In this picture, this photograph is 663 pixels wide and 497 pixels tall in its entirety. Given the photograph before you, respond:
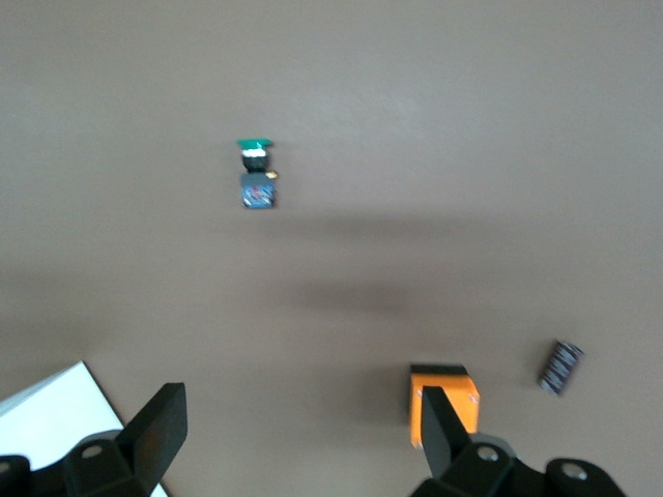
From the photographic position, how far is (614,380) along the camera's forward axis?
50.4 cm

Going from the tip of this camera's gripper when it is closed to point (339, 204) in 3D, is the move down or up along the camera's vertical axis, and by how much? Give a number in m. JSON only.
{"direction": "up", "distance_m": 0.115}

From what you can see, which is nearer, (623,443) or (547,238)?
(547,238)

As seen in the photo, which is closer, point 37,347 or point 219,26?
point 219,26

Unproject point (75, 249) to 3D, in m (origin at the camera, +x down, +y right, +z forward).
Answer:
(-0.001, -0.344, 0.527)

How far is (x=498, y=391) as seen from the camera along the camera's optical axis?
52.1cm

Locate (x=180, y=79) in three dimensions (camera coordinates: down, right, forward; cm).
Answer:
(-20.2, -18.1, 46.9)

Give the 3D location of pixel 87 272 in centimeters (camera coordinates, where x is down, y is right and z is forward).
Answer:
(3.1, -33.1, 53.3)

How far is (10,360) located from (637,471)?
88.1 cm

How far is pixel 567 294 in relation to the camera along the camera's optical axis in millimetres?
486

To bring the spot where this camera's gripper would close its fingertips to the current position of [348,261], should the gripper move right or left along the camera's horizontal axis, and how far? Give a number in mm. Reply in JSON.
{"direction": "right", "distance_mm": 29}

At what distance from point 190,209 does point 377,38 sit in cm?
30.0

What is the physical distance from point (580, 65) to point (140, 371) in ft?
2.189

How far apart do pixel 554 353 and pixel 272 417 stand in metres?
0.381

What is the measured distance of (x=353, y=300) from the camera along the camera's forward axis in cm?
51.0

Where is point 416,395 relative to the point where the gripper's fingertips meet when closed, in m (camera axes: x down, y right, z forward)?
(0.111, 0.108, 0.307)

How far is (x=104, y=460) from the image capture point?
4.15 inches

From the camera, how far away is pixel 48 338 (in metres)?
0.560

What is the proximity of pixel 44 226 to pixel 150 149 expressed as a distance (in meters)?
0.185

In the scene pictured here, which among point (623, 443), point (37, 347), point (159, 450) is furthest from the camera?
point (37, 347)

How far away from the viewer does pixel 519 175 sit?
0.461 meters

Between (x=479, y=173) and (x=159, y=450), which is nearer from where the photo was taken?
(x=159, y=450)

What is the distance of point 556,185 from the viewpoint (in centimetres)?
46.0

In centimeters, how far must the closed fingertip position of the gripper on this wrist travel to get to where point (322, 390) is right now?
40.0

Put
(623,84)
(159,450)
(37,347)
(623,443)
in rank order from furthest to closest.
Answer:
1. (37,347)
2. (623,443)
3. (623,84)
4. (159,450)

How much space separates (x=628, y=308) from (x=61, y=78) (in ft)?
2.434

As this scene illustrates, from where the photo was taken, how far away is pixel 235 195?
0.494m
